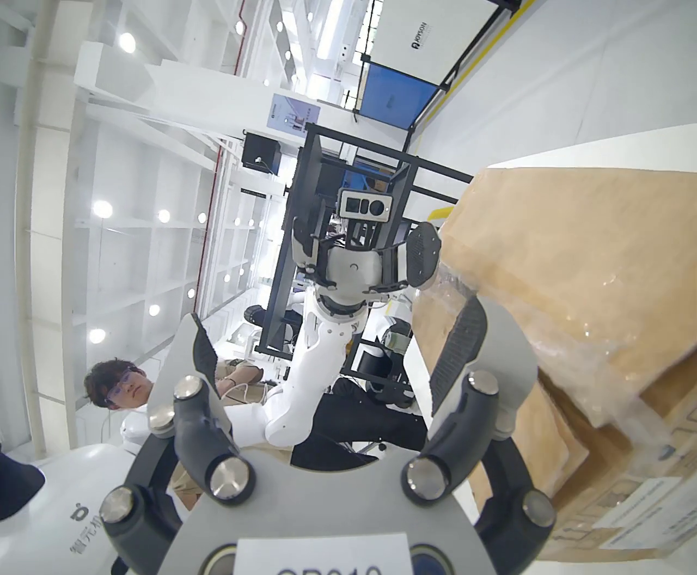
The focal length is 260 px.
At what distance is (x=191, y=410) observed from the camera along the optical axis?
0.068m

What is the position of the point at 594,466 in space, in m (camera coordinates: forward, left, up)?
(0.122, -0.127, -0.095)

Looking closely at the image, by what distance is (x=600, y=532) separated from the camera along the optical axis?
0.137 metres

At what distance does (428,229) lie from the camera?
23.1cm

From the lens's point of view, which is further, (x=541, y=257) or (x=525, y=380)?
(x=541, y=257)

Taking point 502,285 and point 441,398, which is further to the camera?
point 502,285

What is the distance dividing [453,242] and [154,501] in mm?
347

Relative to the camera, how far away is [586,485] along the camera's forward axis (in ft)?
0.403

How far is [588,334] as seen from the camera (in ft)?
0.452

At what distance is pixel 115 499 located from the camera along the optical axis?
0.055 meters

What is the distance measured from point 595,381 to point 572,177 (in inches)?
5.82

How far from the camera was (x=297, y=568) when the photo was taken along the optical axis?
4.3 centimetres

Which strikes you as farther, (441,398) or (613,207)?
(613,207)

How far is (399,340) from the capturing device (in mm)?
1089

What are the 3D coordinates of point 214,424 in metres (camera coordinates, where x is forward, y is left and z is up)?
(0.067, 0.034, -0.038)

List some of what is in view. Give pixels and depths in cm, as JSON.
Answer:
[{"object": "crinkled tape", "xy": [578, 353], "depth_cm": 13.7}]

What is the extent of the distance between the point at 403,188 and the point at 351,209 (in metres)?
0.577

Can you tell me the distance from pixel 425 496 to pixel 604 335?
14.3cm
